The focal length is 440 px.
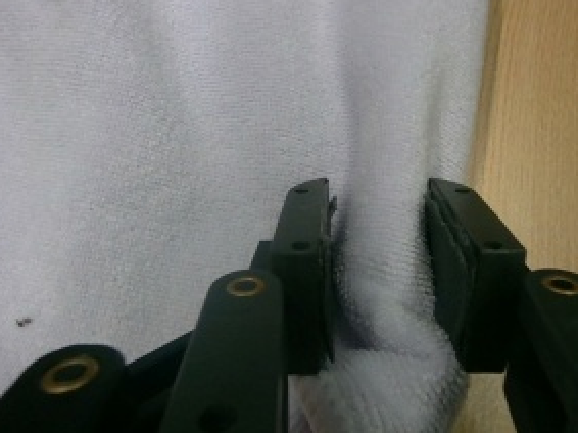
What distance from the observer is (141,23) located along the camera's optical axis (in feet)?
0.494

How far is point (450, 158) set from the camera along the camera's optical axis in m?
0.114

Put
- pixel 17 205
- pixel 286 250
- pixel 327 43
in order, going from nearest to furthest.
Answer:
pixel 286 250 → pixel 17 205 → pixel 327 43

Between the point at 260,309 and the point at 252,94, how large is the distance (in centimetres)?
8.5

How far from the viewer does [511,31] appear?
0.458 feet

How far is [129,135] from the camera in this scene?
0.131 metres

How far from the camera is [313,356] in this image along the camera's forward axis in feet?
0.274

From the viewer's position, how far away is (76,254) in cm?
11.1

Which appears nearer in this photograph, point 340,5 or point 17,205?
point 17,205

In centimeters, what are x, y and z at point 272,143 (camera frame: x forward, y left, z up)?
(12.9, 0.4, 2.1)

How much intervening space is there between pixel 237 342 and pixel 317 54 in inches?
4.20

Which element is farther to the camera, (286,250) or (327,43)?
(327,43)

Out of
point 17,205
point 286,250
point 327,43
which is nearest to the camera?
point 286,250

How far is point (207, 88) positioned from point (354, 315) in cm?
8.4

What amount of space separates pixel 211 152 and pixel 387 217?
55 mm

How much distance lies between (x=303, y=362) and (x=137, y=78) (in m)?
0.103

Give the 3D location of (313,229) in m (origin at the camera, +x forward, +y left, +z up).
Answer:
(0.086, -0.005, -0.003)

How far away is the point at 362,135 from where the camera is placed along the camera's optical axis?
4.74 inches

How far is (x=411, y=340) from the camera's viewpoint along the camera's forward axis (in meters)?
0.088

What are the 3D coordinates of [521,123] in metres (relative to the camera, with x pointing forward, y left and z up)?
(0.126, -0.070, 0.028)

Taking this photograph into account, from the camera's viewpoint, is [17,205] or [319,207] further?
[17,205]

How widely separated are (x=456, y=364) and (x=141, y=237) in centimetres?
7.8

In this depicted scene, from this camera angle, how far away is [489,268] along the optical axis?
0.235 ft
